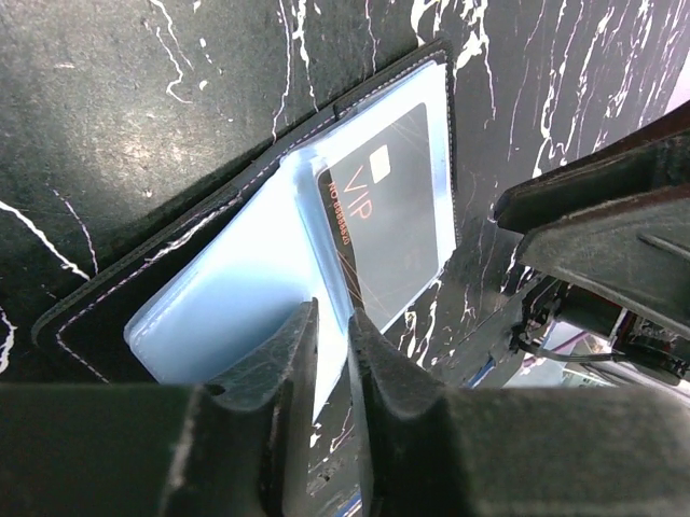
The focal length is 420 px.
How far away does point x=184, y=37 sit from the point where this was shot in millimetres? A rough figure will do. About 95 millimetres.
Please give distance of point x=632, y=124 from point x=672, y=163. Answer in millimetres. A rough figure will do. About 356 millimetres.
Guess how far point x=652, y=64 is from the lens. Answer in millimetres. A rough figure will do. About 395 millimetres.
